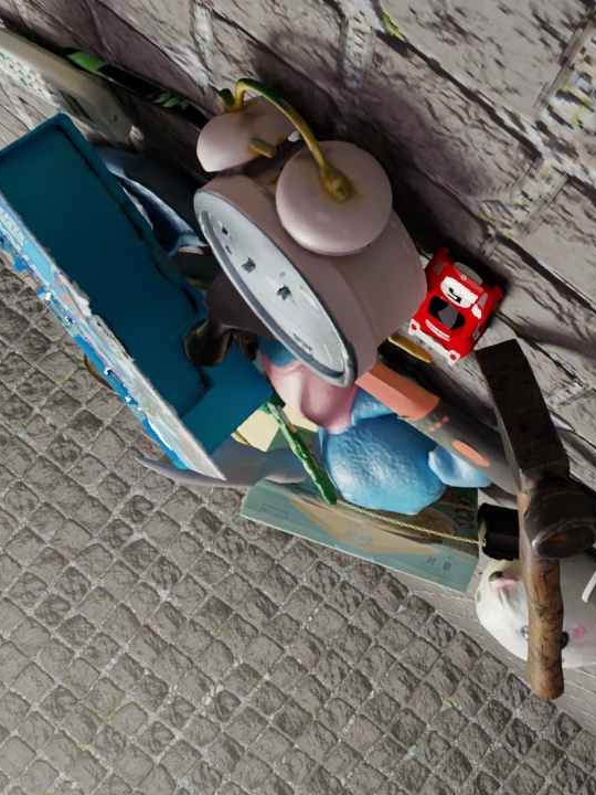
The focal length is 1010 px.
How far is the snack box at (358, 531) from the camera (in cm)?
86.9
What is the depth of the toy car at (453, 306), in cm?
51.3
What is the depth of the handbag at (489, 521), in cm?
79.9
